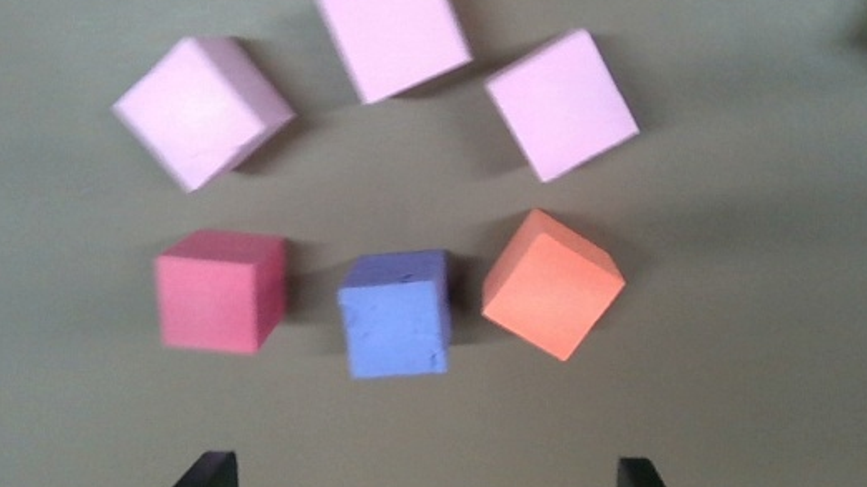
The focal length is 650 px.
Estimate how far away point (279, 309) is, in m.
0.445
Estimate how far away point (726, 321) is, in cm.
44.5
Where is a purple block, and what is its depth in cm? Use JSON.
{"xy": [557, 98], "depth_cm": 34.6}
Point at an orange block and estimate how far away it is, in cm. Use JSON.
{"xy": [553, 281], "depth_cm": 37.8}
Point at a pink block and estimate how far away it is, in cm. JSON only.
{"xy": [203, 108], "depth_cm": 35.5}
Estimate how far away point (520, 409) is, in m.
0.472
